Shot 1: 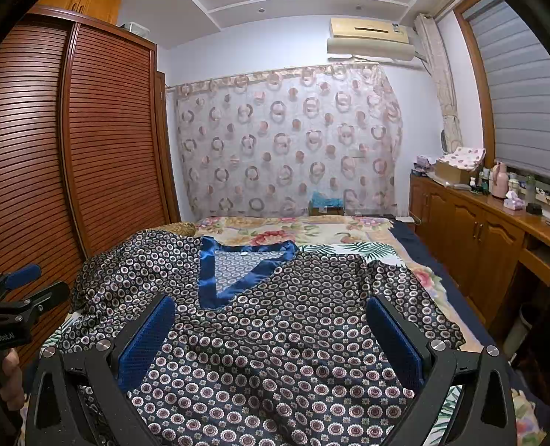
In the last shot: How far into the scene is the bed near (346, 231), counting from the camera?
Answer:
about 1.32 m
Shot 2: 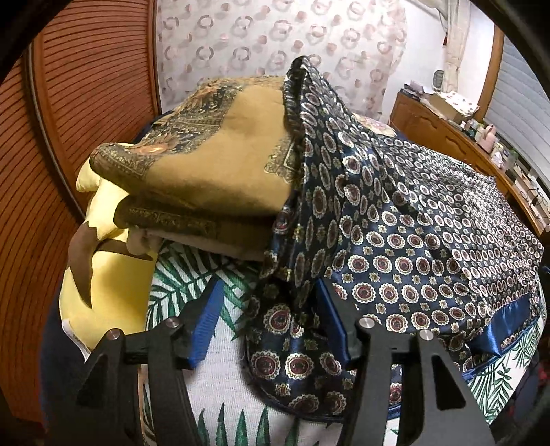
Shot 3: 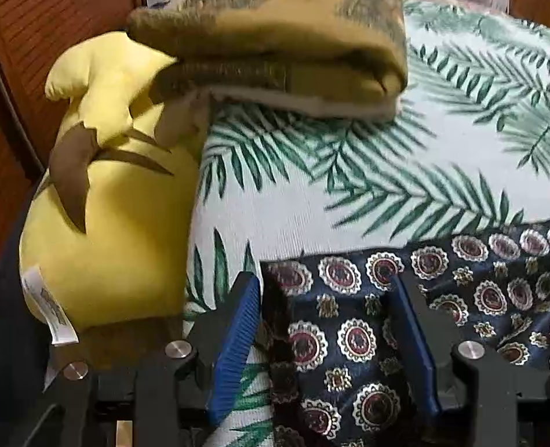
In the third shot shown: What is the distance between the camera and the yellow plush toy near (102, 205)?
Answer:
about 0.27 m
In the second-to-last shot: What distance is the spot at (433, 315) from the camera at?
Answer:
about 0.11 m
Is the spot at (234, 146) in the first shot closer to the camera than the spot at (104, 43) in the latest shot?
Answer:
no
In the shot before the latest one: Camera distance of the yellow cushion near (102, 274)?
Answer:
about 0.18 m
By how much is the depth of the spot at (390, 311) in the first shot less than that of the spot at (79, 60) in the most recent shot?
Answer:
0.26 m
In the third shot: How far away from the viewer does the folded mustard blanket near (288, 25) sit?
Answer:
about 0.17 m
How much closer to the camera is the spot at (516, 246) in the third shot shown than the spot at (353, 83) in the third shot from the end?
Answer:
1.66 m
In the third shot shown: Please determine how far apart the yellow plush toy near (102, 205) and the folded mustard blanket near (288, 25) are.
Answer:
about 0.20 m
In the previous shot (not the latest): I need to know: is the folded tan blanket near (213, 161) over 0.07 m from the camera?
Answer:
yes
